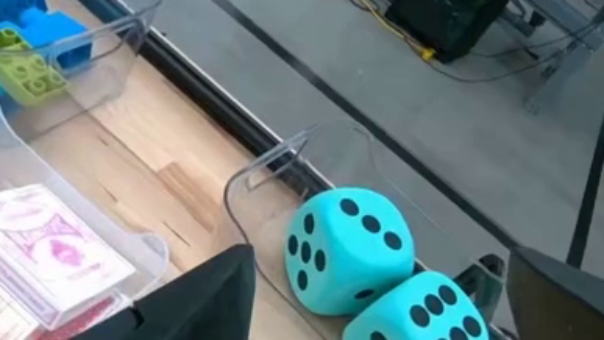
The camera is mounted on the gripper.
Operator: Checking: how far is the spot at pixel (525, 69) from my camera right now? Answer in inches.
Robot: 128.5 inches
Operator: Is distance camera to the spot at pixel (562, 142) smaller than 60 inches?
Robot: no
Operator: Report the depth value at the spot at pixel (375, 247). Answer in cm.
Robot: 38.5 centimetres
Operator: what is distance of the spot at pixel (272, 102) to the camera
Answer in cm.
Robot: 199.8 centimetres
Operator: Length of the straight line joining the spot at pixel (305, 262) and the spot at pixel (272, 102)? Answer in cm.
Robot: 163.1 centimetres
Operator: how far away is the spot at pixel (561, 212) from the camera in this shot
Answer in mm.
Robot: 2357 millimetres
